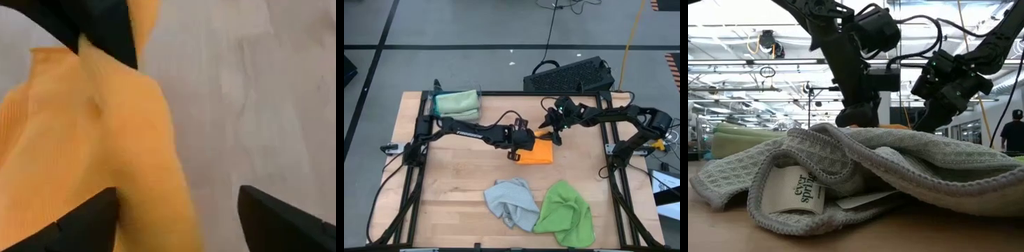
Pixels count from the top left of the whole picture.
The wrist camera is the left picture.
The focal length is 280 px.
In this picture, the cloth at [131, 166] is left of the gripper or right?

Left

